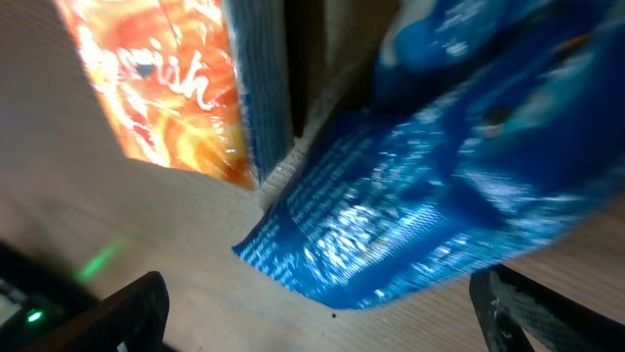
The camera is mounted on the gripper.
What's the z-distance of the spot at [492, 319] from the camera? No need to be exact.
around 8 centimeters
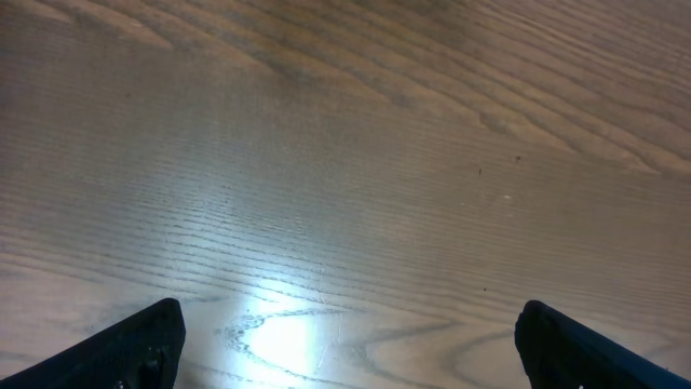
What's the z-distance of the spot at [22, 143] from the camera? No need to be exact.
around 23 centimeters
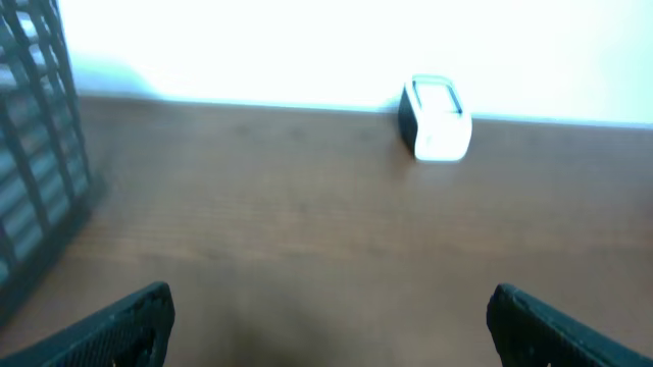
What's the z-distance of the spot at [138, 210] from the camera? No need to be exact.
around 35 centimeters
